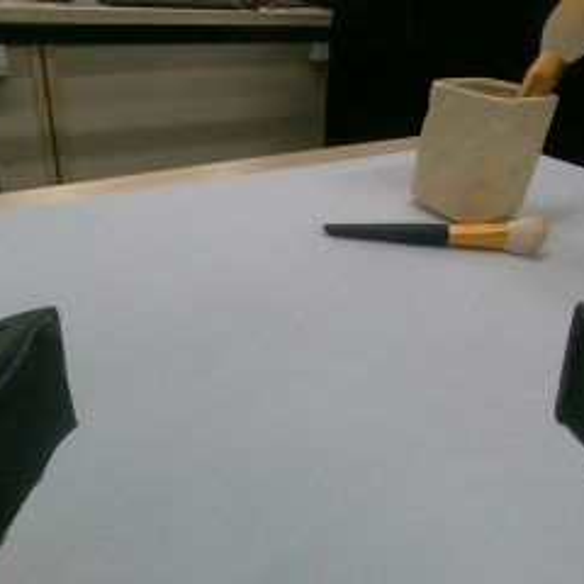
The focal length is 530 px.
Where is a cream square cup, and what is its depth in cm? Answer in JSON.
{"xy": [485, 127], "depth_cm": 41.2}
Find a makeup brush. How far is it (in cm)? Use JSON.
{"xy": [517, 237], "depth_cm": 40.9}
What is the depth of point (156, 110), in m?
1.591
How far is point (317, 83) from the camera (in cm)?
186.1
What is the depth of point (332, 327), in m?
0.316
